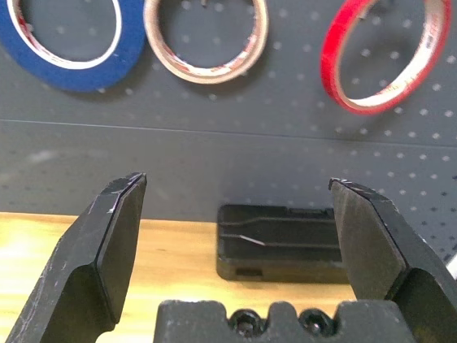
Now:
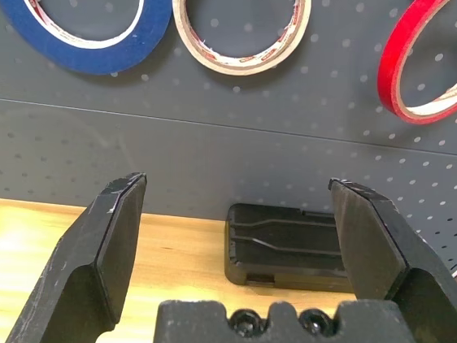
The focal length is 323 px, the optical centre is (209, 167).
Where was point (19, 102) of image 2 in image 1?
[18, 121]
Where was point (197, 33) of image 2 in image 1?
[171, 49]
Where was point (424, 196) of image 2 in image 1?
[402, 187]
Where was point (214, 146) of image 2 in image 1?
[198, 151]
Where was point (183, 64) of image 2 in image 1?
[162, 77]
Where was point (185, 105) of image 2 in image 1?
[168, 114]
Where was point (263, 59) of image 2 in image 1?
[231, 68]
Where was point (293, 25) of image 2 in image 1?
[255, 35]
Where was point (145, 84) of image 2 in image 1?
[129, 98]
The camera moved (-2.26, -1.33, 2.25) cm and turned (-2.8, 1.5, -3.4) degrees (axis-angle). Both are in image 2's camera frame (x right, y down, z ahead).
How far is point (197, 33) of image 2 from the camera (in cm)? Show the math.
In image 1: (171, 49)
Lens distortion: small
With the camera's turn undone = (171, 49) rotated by (2.8, -1.5, 3.4) degrees = (169, 28)
Shift in x = 169 − 197 = -28 px
Pixels from centre = 169 − 209 = -40 px
Depth = (focal length × move right − pixels from centre × move ahead) / shift = (323 × (-2.26) − (-40) × 2.25) / (-28) = (-729.98 − (-90)) / (-28) = -639.98 / (-28) = 22.9 cm
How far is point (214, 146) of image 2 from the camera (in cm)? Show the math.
In image 1: (198, 151)
Lens distortion: small
With the camera's turn undone = (198, 151) rotated by (2.8, -1.5, 3.4) degrees = (191, 134)
Shift in x = 191 − 214 = -23 px
Pixels from centre = 191 − 209 = -18 px
Depth = (focal length × move right − pixels from centre × move ahead) / shift = (323 × (-2.26) − (-18) × 2.25) / (-23) = (-729.98 − (-40.5)) / (-23) = -689.48 / (-23) = 30.0 cm
